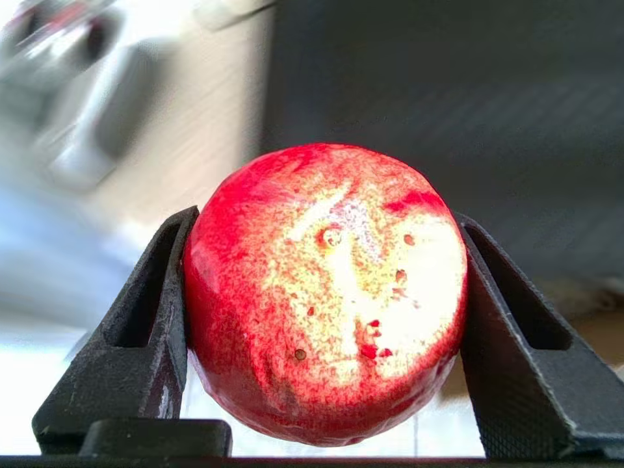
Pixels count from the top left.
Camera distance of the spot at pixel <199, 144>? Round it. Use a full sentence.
The range from the camera to the spot at pixel <199, 144> is 34 centimeters.

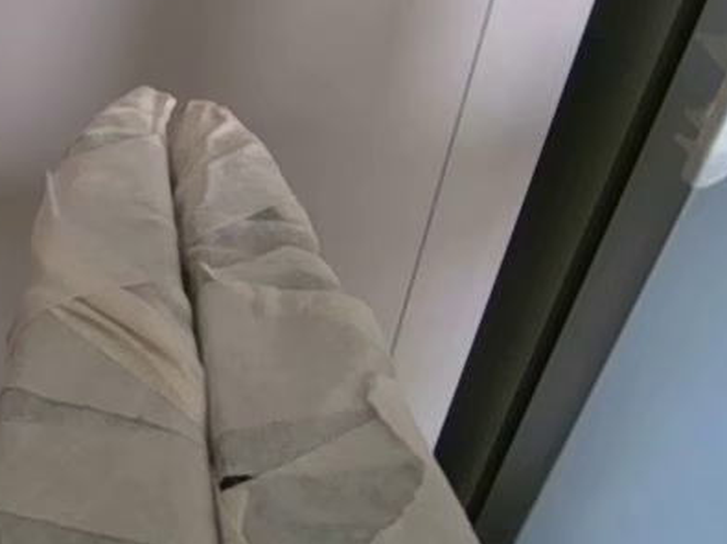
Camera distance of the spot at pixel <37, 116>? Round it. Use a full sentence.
The range from the camera to the spot at pixel <37, 116> is 59 centimeters.

